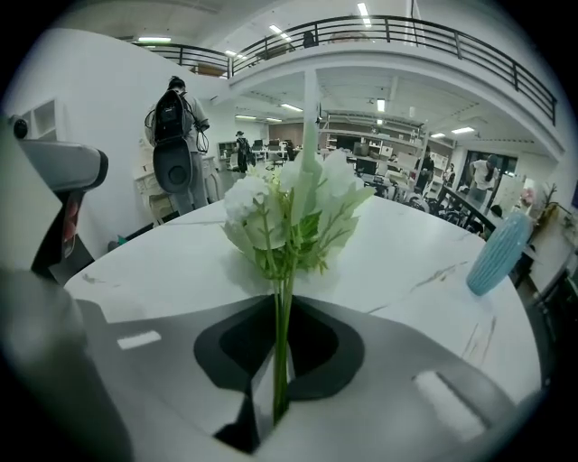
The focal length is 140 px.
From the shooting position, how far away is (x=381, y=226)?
0.748 ft

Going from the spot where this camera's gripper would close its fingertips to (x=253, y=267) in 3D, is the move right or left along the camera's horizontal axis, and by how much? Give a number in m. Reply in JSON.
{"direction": "left", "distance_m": 0.031}

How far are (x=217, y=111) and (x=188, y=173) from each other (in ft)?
15.291

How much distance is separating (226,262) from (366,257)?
0.179m

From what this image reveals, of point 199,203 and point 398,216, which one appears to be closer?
point 398,216

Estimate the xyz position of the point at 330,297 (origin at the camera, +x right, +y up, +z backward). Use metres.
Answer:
(0.044, -0.069, -0.123)

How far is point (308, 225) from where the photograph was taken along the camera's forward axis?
8.3 centimetres

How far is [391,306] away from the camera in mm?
107

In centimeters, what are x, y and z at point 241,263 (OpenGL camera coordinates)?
(-5.3, -4.2, -15.4)

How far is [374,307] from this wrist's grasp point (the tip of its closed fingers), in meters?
0.096

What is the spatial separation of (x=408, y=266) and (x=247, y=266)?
8.36 inches

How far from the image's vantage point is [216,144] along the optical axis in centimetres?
399.6

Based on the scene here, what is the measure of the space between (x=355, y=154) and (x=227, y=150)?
4.310 meters

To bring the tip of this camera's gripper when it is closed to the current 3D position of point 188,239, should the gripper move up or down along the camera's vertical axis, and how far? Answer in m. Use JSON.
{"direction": "up", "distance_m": 0.035}

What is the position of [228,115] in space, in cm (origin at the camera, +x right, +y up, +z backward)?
(-207.4, 407.0, -389.0)

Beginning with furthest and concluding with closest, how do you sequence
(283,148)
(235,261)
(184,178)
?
(283,148) → (184,178) → (235,261)

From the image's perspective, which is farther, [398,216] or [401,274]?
[398,216]

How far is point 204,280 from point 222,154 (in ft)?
17.680

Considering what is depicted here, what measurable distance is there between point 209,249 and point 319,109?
2.993 metres

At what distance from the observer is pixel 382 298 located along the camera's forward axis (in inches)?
4.54

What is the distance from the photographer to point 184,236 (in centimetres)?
19.1

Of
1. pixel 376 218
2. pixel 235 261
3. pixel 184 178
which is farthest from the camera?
pixel 184 178

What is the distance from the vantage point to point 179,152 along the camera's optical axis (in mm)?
793

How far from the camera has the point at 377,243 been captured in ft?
0.619

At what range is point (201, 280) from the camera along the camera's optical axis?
0.434 ft

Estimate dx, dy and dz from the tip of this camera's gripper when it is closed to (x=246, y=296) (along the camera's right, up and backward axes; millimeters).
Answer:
(-34, -17, -22)
